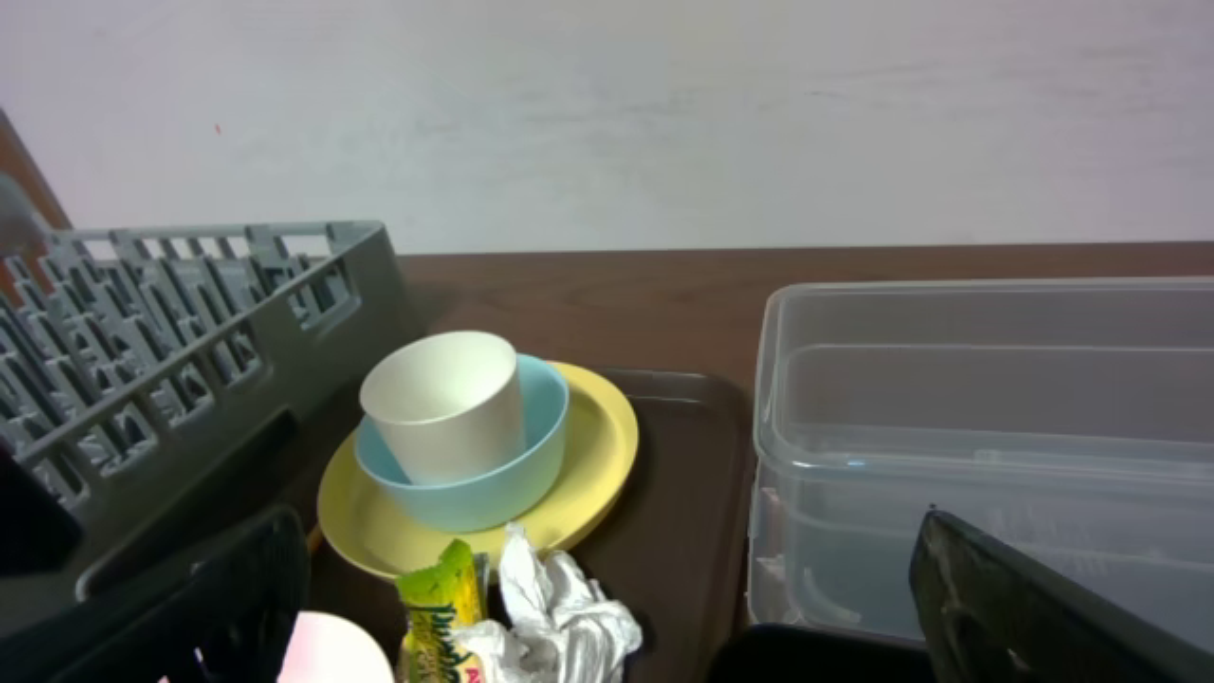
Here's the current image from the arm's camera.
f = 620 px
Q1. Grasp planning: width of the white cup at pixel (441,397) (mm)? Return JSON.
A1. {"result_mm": 66}

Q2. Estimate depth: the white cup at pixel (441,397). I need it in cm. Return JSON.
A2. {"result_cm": 32.1}

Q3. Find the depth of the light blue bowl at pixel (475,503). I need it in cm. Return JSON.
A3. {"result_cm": 30.4}

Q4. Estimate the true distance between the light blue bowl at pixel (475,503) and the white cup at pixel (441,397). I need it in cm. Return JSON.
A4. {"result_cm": 5.8}

